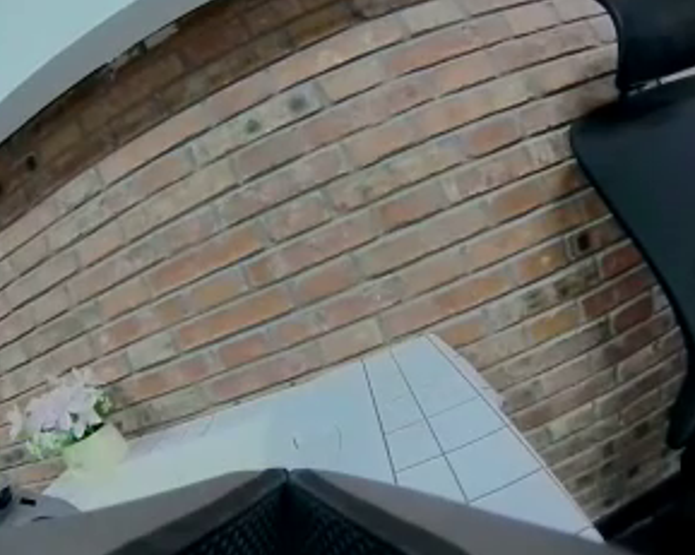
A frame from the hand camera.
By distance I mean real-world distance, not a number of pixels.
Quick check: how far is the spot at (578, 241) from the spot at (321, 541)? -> 719 millimeters
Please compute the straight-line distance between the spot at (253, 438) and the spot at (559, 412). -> 605 millimeters
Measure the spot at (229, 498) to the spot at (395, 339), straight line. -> 582 millimeters
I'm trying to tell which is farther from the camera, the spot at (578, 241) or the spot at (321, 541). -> The spot at (578, 241)
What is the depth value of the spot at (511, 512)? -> 235 millimeters
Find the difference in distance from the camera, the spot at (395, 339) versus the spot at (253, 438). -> 141 millimeters
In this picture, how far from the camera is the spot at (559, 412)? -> 685 millimeters
